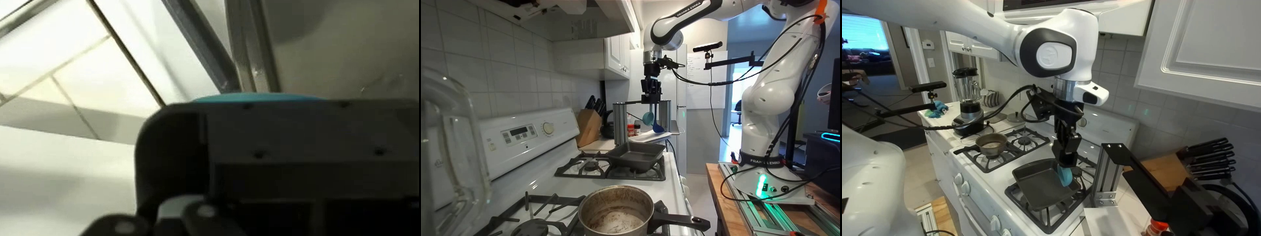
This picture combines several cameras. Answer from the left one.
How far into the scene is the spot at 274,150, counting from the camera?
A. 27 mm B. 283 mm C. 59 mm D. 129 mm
D.
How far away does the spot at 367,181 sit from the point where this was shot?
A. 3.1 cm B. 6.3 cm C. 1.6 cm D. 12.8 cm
D.
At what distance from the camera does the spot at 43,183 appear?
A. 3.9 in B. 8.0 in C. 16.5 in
C.
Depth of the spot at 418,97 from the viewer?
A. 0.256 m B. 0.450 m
B.
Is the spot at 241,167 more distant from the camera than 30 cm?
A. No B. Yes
A.
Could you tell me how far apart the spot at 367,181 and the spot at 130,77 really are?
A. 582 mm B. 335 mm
B.
